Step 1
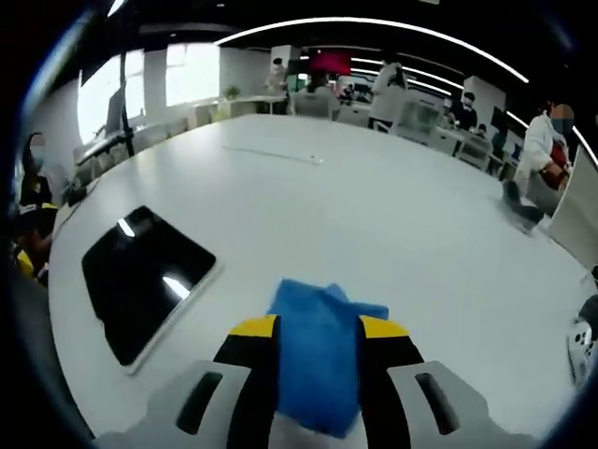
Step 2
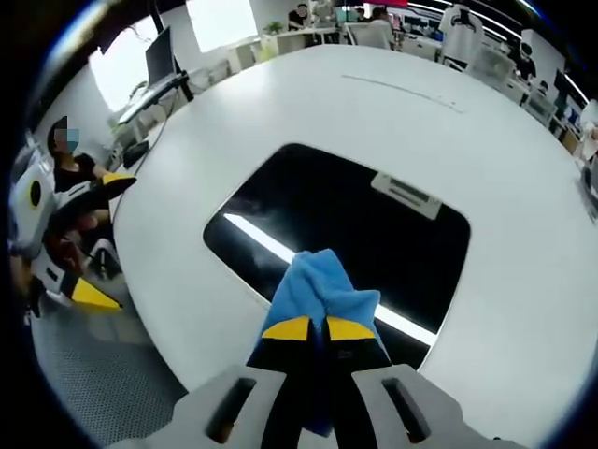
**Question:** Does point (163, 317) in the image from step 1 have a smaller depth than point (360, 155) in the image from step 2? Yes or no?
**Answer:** yes

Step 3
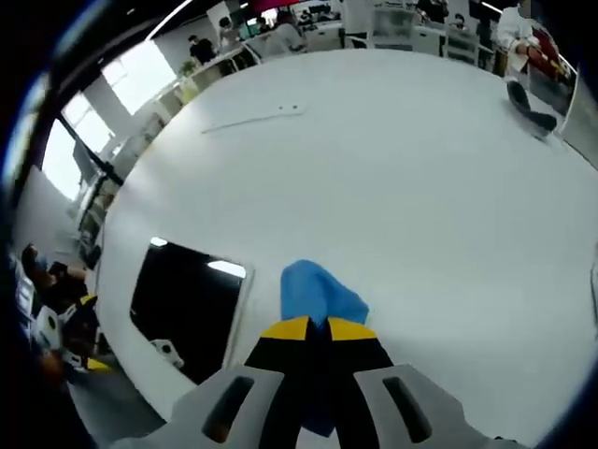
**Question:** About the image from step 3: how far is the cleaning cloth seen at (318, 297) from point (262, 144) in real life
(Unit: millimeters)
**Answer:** 281mm

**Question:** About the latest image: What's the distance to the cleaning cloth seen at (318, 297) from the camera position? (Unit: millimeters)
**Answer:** 117mm

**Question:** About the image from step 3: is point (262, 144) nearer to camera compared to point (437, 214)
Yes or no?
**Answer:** no

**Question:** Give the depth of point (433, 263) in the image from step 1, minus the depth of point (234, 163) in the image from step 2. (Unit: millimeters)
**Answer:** -33mm

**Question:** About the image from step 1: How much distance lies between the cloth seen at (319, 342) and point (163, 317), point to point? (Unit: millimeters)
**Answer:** 136mm

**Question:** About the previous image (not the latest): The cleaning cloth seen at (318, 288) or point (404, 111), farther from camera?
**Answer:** point (404, 111)

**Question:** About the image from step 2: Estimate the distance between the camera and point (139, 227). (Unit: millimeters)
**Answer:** 218mm

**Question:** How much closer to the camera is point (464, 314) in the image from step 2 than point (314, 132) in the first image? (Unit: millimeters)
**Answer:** 536mm

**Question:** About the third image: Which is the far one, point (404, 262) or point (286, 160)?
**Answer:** point (286, 160)

